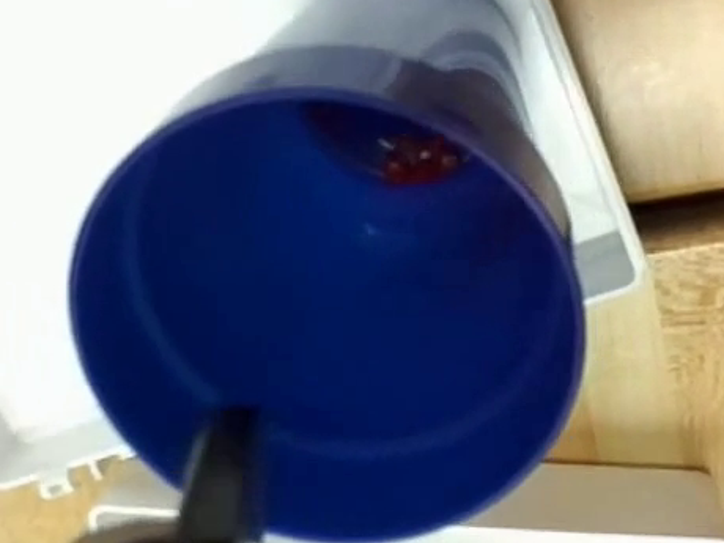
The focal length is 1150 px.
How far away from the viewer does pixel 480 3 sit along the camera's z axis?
0.995 ft

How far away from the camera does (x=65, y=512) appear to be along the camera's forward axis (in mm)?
422

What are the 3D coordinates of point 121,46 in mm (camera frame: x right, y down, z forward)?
(-69, -65, 337)

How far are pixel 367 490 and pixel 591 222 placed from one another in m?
0.129

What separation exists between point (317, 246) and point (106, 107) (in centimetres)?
9.2

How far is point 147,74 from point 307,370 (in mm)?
117

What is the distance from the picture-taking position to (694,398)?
0.366m

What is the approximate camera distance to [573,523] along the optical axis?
0.341 meters

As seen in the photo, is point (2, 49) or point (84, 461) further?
point (84, 461)

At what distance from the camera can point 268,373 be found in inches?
10.47

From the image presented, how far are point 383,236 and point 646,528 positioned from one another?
4.81 inches

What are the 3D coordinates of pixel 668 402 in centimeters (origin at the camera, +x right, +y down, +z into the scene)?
(9.8, 4.2, 36.8)

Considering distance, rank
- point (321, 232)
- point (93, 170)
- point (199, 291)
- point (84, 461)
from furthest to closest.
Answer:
point (84, 461) → point (93, 170) → point (321, 232) → point (199, 291)

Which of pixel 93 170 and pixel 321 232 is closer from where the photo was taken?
pixel 321 232

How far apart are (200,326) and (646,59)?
15.0 cm

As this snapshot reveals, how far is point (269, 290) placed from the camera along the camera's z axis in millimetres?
280

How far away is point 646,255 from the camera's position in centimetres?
34.7

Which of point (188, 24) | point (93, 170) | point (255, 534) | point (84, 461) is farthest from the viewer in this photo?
point (84, 461)

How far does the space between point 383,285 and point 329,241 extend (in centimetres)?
1.9

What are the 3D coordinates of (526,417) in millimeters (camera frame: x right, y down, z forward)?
(34, 30, 234)

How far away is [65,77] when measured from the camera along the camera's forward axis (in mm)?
343

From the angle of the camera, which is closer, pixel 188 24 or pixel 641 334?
pixel 188 24

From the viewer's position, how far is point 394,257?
0.976 feet
